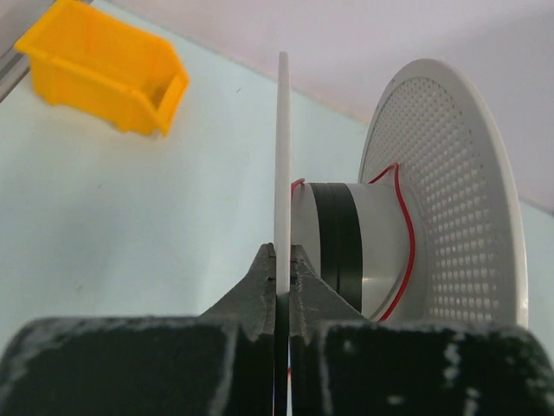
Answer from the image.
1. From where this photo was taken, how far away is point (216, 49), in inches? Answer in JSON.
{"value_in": 26.6}
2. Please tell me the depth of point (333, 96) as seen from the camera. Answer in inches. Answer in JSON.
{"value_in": 28.7}
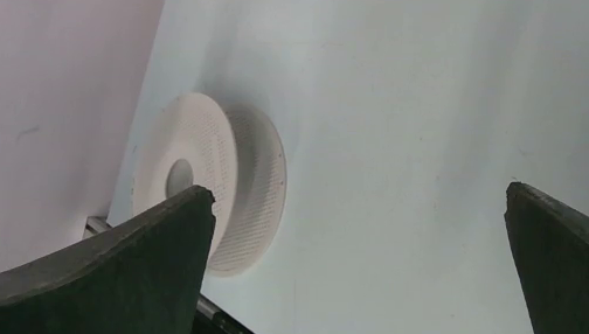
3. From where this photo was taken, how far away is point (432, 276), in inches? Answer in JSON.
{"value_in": 15.5}
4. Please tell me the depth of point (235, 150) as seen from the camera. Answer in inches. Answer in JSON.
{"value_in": 19.4}
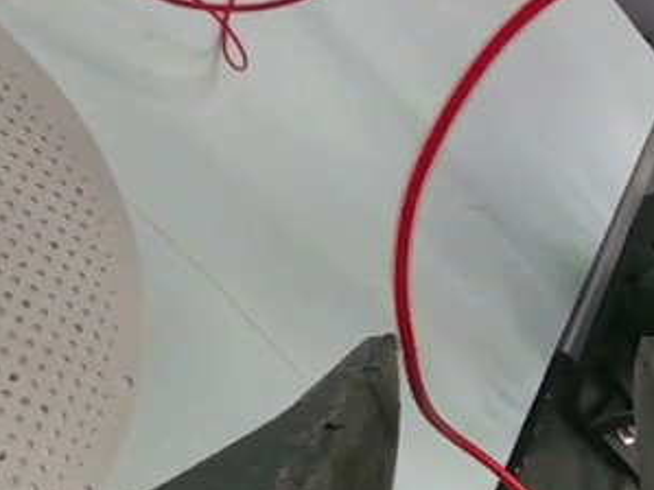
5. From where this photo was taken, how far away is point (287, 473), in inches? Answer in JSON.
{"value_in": 3.6}
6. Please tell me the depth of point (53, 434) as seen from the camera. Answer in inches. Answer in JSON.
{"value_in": 9.6}
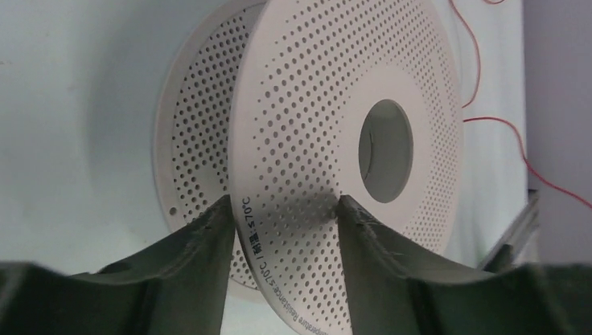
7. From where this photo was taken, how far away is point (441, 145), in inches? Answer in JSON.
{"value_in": 8.9}
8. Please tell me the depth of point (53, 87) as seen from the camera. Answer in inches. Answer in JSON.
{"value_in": 5.2}
